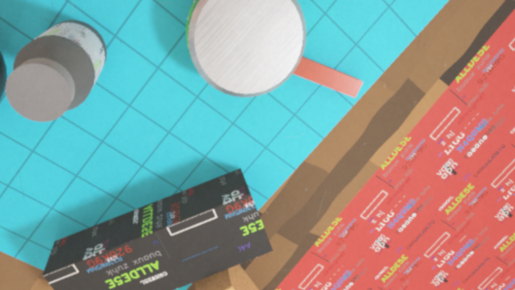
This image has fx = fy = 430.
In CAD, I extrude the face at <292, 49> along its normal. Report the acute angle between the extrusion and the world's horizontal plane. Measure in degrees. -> ~90°
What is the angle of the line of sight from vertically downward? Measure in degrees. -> ~26°
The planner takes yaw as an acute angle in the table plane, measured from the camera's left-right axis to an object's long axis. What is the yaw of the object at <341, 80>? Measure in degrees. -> ~23°
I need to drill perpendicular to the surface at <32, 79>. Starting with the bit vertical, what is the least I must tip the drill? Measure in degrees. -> ~0°
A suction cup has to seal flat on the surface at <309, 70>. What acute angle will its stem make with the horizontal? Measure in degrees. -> ~90°
